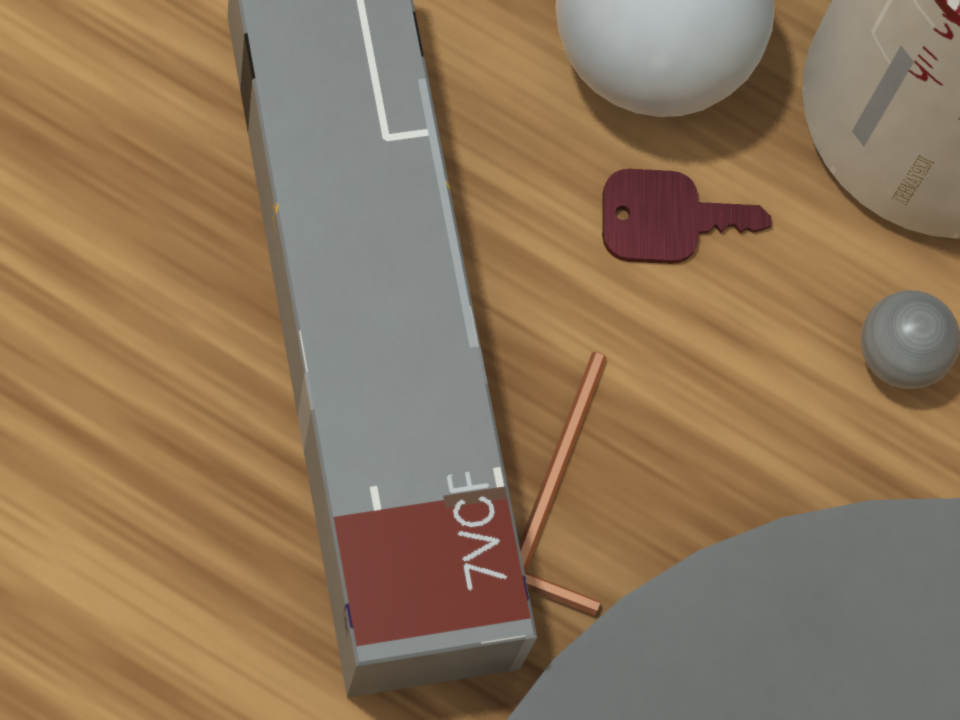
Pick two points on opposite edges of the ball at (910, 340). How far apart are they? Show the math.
Physical span ≈ 2.5 cm
Opposite edges: (910, 290), (910, 388)
Span in pixels = 388 - 290 = 98 px
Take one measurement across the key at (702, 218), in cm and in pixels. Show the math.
Physical span ≈ 4.5 cm
Opposite edges: (602, 214), (770, 221)
Span in pixels = sqrt((770 - 602)^2 + (221 - 214)^2) = 168 px
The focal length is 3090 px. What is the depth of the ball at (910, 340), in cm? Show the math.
Depth = focal length * physical span / span in pixels = 3090 * 2.5 / 98 = 78.8 cm
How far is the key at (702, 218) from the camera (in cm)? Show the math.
Depth = focal length * physical span / span in pixels = 3090 * 4.5 / 168 = 82.8 cm
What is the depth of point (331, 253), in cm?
76.2
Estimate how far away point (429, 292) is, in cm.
76.2
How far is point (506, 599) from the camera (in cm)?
74.0
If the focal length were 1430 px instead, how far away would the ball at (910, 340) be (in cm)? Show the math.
Depth = focal length * physical span / span in pixels = 1430 * 2.5 / 98 = 36.5 cm
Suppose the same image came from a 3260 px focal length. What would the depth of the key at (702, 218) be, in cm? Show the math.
Depth = focal length * physical span / span in pixels = 3260 * 4.5 / 168 = 87.3 cm
